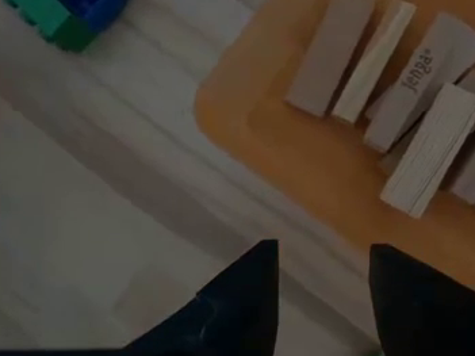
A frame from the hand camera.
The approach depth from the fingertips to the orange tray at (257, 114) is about 17.5 centimetres.
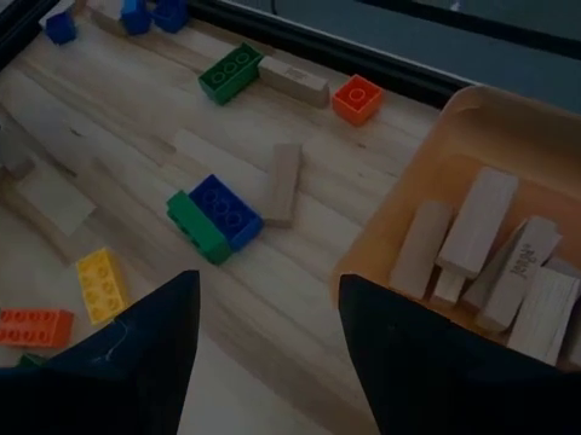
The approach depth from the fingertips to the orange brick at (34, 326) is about 18.6 centimetres.
